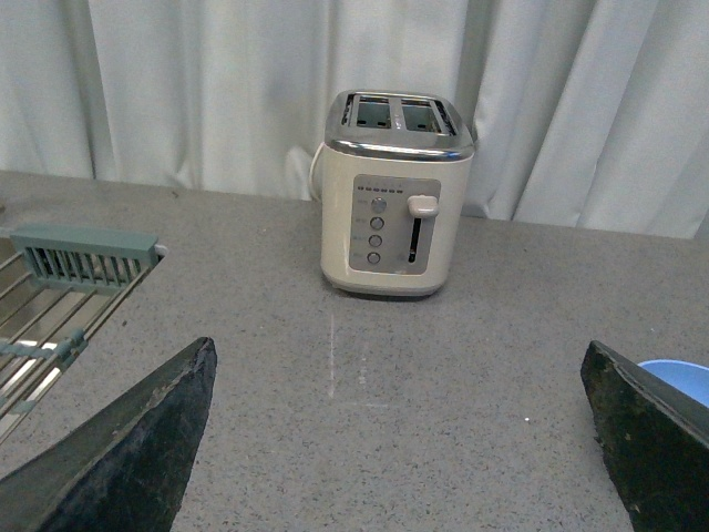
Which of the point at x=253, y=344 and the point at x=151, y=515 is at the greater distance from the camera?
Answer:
the point at x=253, y=344
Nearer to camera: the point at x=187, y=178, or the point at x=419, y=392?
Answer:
the point at x=419, y=392
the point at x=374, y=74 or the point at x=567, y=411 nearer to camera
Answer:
the point at x=567, y=411
